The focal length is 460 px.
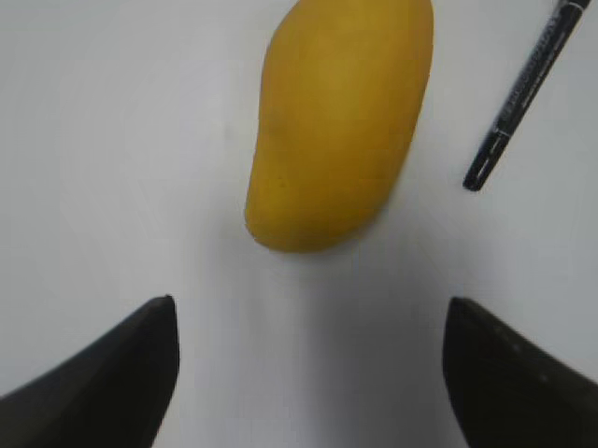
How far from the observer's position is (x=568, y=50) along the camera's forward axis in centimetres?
20.9

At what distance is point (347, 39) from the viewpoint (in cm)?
15.7

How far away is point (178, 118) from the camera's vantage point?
214 millimetres

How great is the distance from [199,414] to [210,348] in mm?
33

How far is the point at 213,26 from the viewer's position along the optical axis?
8.35 inches

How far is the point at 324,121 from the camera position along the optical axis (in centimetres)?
16.3

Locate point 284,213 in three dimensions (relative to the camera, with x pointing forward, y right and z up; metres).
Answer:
(0.174, -0.006, -0.002)

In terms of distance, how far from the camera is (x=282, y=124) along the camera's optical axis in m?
0.171

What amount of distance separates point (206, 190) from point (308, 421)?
120 millimetres

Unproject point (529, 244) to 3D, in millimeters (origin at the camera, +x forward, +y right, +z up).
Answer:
(213, 106, -17)

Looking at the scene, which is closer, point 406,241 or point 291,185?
point 291,185

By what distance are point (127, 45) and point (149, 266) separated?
0.339 ft

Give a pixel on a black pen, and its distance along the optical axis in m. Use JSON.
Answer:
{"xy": [522, 90], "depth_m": 0.204}

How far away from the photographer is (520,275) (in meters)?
0.214

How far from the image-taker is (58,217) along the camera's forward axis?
0.715 feet

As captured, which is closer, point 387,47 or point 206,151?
point 387,47

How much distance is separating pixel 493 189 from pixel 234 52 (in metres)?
0.135
